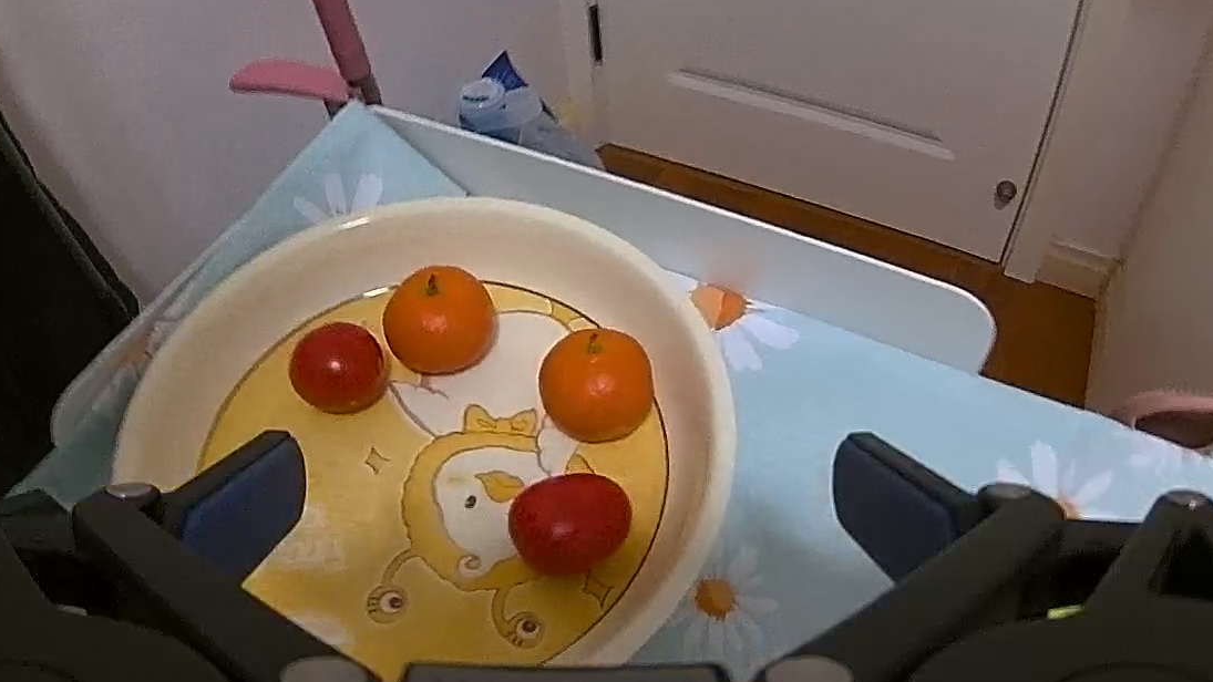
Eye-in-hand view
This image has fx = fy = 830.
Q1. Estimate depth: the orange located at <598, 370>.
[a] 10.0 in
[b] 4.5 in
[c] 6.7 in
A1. a

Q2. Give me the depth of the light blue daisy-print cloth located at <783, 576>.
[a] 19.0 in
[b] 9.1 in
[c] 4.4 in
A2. b

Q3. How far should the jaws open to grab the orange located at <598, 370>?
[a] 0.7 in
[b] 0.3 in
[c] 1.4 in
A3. c

